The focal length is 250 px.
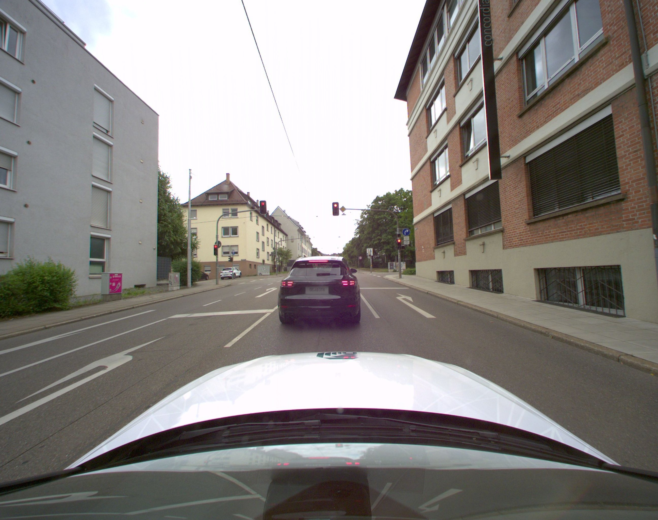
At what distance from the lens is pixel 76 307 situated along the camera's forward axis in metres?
9.78

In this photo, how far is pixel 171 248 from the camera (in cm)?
1954

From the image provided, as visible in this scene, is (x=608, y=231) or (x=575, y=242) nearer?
(x=608, y=231)

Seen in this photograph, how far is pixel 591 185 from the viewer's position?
246 inches

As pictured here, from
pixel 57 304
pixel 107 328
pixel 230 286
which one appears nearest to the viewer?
pixel 107 328

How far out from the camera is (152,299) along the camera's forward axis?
1175 centimetres

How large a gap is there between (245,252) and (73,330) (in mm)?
31705

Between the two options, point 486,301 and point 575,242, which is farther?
point 486,301

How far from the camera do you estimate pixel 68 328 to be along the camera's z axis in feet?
22.8

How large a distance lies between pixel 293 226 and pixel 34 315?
6178cm

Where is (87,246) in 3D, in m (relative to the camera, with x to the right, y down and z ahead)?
(-12.90, -0.64, 12.88)

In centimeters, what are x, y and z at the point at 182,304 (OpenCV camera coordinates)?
(-628, 190, 1025)

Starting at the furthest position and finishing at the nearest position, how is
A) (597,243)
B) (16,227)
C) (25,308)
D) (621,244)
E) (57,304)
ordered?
1. (16,227)
2. (57,304)
3. (25,308)
4. (597,243)
5. (621,244)

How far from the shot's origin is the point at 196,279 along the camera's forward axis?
18.5m

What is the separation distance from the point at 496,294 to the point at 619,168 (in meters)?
5.00

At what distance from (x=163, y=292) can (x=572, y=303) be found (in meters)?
18.2

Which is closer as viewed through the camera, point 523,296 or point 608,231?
point 608,231

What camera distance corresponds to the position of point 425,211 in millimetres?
17384

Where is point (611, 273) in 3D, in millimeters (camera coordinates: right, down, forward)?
(6720, 348, 5946)

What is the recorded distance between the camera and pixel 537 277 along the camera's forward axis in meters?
7.98

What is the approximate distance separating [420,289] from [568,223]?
637 centimetres

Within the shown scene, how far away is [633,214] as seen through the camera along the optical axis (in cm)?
530

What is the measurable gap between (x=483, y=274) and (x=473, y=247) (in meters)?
1.32
